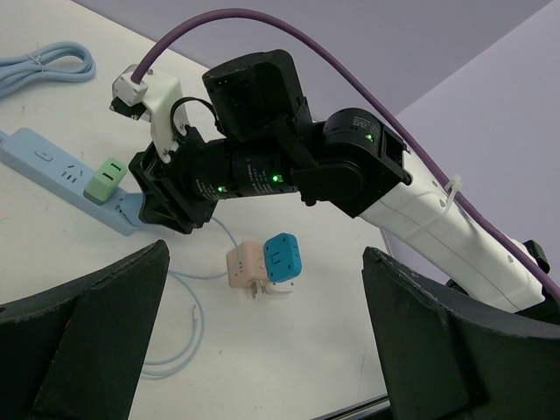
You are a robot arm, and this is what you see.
<question>Along the approach direction, how far must the gripper still advance to reach the blue power strip located at (x=26, y=150)?</question>
<answer>8.6 inches.</answer>
<question>Question for the scene: gripper goes 9.9 inches ahead in its facing direction — is the blue block located at (x=283, y=260) still beyond it?</question>
<answer>No.</answer>
<question>Moving forward 20 inches along where it's aimed, does the hand stay short of the green plug?</question>
<answer>No.</answer>
<question>Give the horizontal offset in the image from the fingertips to the blue power strip located at (x=26, y=150).</question>
<answer>Left: 11.3 inches.</answer>
<question>Please say whether the green plug lies to the right of the robot's hand.</question>
<answer>No.</answer>
<question>how much do we shift the wrist sideways to center the fingers on the blue block located at (x=283, y=260)</question>
<answer>Right: 0.4 inches.</answer>
